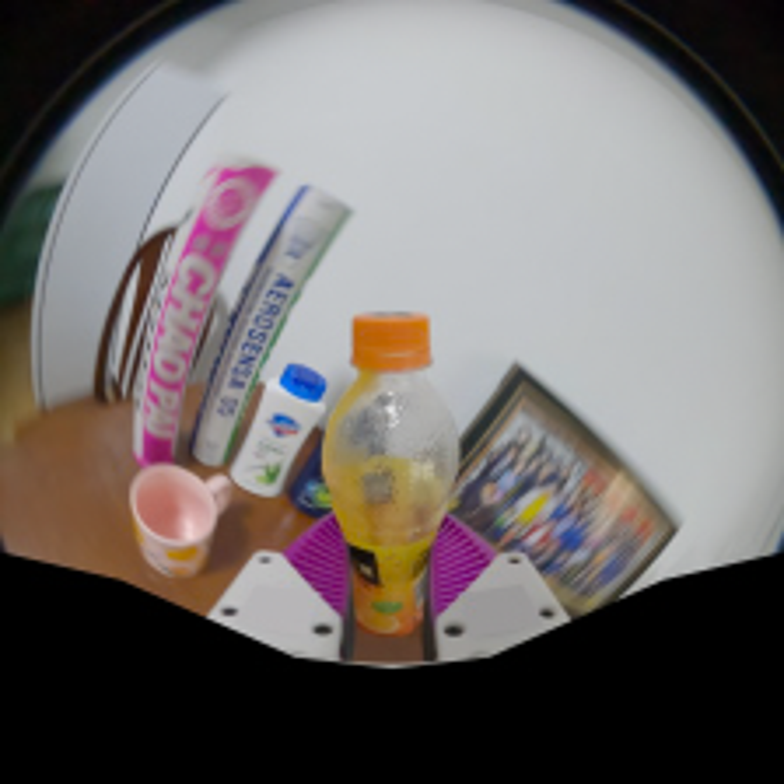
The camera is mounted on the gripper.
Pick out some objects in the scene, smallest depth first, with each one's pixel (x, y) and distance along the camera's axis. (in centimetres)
- pink cylindrical tube: [197, 264], 20.9 cm
- pink mug: [173, 512], 26.0 cm
- white bottle with blue cap: [288, 411], 34.7 cm
- dark blue container: [309, 495], 41.2 cm
- framed group photo: [533, 481], 48.8 cm

